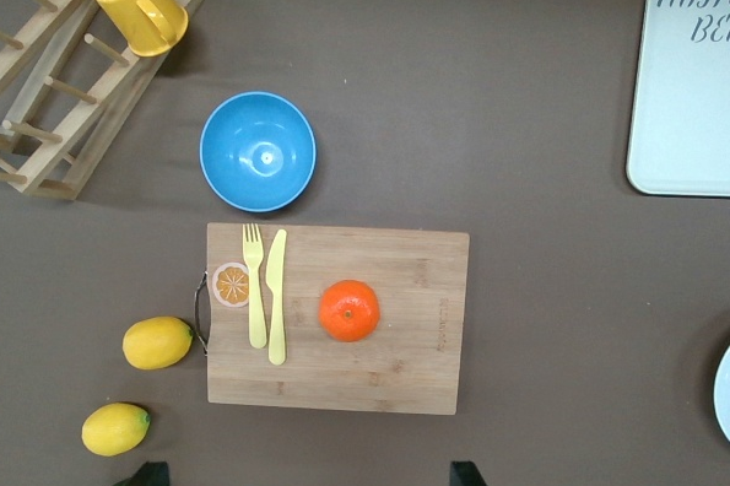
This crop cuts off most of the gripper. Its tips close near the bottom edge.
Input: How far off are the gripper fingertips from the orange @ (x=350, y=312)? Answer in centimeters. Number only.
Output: 38.8
